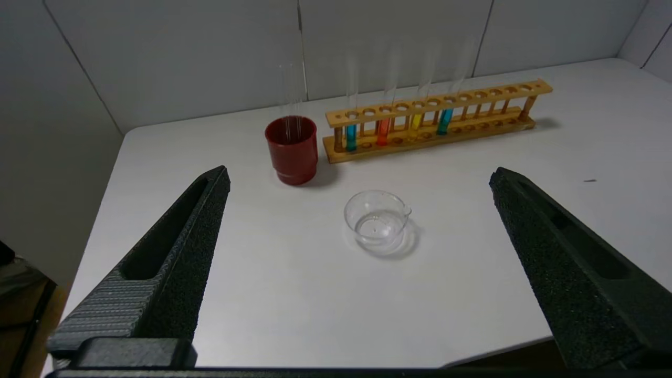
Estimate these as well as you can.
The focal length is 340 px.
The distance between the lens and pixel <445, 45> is 72.2 cm.
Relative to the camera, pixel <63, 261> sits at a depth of 100.1 cm.
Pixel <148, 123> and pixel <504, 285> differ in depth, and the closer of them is pixel <504, 285>.
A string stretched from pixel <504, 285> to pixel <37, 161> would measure 94.3 cm.
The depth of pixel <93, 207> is 86.9 cm.
